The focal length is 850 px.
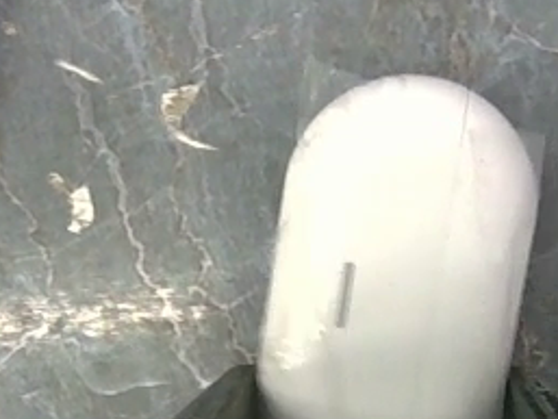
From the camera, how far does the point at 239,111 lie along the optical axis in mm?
149

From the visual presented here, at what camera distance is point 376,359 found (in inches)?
5.02

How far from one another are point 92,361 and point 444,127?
7.7 centimetres

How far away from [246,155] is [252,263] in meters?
0.02

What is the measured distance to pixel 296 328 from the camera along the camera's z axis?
13.0cm

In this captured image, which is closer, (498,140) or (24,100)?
(498,140)

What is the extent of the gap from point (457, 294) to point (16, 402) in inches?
3.32

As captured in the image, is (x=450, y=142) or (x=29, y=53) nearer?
(x=450, y=142)

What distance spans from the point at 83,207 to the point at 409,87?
6.2cm

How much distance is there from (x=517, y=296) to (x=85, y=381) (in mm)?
79

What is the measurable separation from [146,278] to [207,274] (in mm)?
11

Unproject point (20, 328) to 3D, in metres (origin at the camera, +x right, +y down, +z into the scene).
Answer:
(-0.046, 0.022, 0.157)

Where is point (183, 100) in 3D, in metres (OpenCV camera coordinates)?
(-0.016, -0.018, 0.151)

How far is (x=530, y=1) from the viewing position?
5.58 inches

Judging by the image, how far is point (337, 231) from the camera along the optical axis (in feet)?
0.42

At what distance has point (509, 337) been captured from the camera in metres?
0.13

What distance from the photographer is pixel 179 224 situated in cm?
15.2

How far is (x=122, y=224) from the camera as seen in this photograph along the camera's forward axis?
6.05 inches

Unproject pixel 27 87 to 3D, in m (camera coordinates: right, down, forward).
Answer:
(-0.042, -0.020, 0.154)

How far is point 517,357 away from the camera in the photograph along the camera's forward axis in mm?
147

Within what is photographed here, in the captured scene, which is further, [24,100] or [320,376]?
[24,100]
